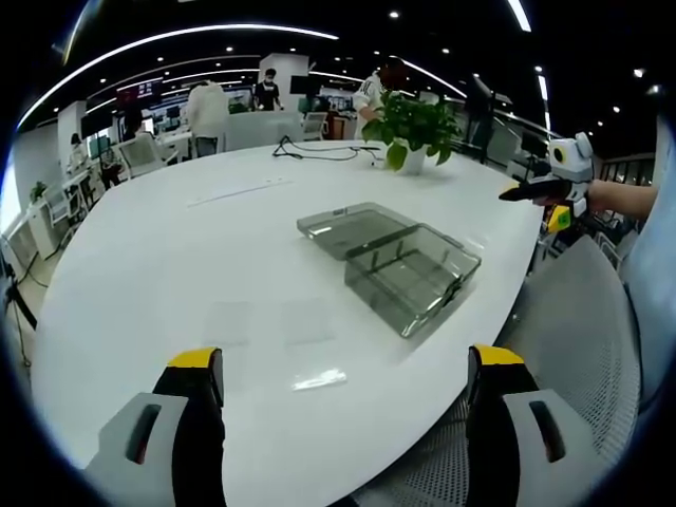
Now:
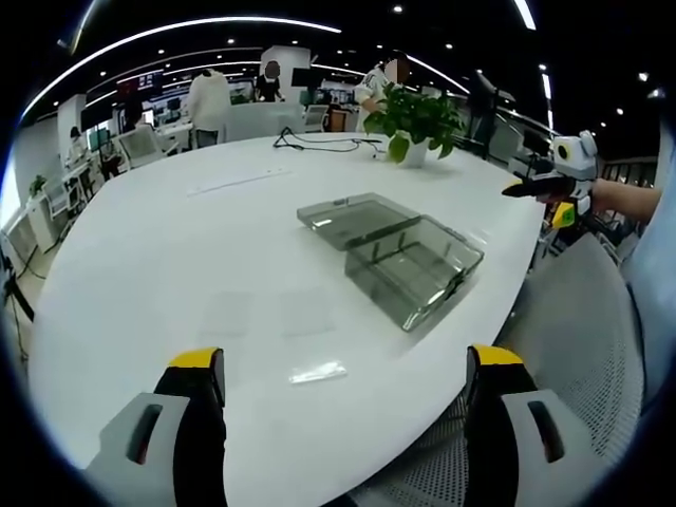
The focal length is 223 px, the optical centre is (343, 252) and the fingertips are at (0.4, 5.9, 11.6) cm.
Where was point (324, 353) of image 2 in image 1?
[324, 361]
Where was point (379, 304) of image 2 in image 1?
[378, 312]
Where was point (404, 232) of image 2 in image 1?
[402, 241]
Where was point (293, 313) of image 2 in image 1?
[293, 322]
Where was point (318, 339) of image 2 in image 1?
[319, 347]
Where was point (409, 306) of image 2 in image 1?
[407, 314]
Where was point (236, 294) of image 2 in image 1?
[236, 303]
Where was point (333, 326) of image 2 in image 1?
[332, 335]
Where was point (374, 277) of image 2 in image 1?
[373, 286]
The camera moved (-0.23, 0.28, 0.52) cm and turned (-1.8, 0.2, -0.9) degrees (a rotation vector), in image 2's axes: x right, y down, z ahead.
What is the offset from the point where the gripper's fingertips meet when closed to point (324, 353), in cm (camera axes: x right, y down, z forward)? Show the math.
Same point in image 1: (324, 361)
Lens distortion: small
Without the rotation = (324, 361) rotated by (1.8, -0.2, 0.9) degrees = (322, 352)
Disparity in x = 322 − 324 = -2 px, too small to triangulate
Depth by eye ≈ 18.8 cm
Right of the camera ≈ -1.7 cm
Down from the camera ≈ 9.2 cm
From the fingertips = (right, down, depth) − fingertips = (-1.7, 9.2, 18.8) − (0.4, 5.9, 11.6) = (-2.1, 3.3, 7.2) cm
Would closing now pinch that exact spot? no
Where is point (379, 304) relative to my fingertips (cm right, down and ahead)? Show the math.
Same point in image 1: (378, 312)
Lens distortion: small
Without the rotation = (378, 312) rotated by (1.8, -0.2, 0.9) degrees = (376, 305)
Disparity in x = 376 − 379 = -3 px, too small to triangulate
Depth by eye ≈ 23.7 cm
Right of the camera ≈ 4.0 cm
Down from the camera ≈ 5.7 cm
From the fingertips = (right, down, depth) − fingertips = (4.0, 5.7, 23.7) − (0.4, 5.9, 11.6) = (3.6, -0.2, 12.1) cm
Would closing now pinch that exact spot? no
